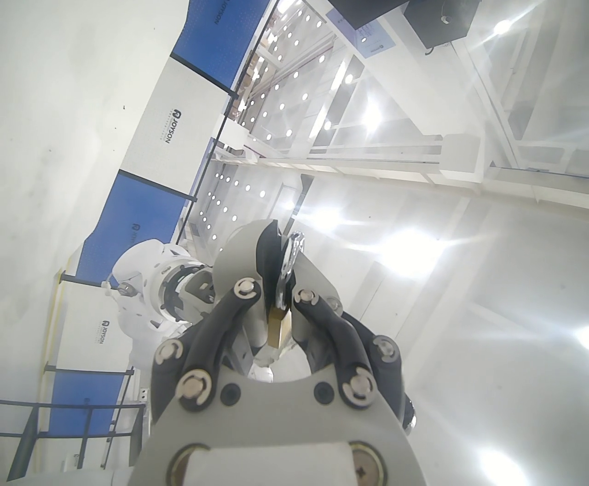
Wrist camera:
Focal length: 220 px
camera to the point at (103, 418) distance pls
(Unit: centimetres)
349.0 centimetres, roughly.

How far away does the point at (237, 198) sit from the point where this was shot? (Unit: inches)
The point at (237, 198) sits about 299.4 inches away.

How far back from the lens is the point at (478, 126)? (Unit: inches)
127.6 inches or so.

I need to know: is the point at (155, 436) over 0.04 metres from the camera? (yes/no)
Yes

